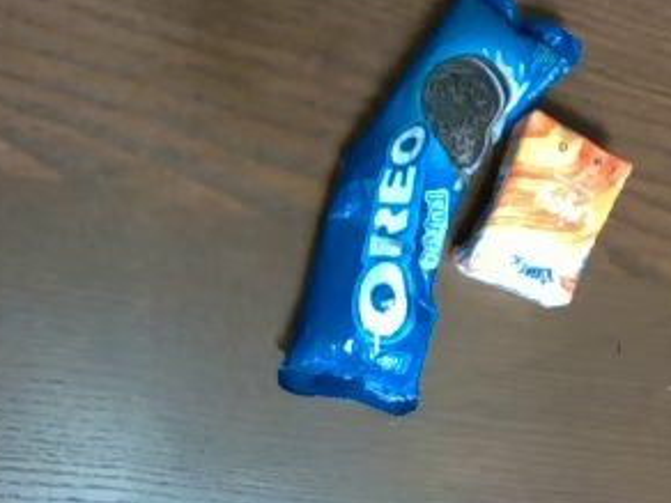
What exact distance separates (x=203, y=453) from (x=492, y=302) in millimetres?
144

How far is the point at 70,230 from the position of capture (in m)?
0.313

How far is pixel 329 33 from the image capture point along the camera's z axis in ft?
1.070

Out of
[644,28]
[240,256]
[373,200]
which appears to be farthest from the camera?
[644,28]

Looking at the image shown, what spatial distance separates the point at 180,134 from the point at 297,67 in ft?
0.184

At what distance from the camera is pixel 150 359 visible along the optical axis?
318 mm

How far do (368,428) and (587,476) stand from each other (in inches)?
4.50

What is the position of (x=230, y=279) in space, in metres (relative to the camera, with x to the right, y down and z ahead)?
(-0.043, 0.012, 0.323)

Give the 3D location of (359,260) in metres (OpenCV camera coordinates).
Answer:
(0.011, 0.004, 0.303)

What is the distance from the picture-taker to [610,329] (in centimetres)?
35.0

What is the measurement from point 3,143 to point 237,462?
158 mm

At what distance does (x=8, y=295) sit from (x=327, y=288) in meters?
0.124

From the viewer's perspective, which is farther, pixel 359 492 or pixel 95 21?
pixel 359 492

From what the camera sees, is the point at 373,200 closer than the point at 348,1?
Yes

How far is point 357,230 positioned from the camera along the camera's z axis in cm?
30.5

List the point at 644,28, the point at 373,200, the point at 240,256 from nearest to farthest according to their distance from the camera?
the point at 373,200 < the point at 240,256 < the point at 644,28

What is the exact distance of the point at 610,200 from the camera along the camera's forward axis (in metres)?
0.313

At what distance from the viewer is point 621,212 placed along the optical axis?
0.349m

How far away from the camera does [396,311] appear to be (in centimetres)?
30.2

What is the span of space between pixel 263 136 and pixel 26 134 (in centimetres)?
9.0

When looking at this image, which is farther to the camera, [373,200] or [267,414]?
[267,414]

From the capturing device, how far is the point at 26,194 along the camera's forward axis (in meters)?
0.310

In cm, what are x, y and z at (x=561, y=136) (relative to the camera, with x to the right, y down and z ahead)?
(9.6, -4.8, 30.8)
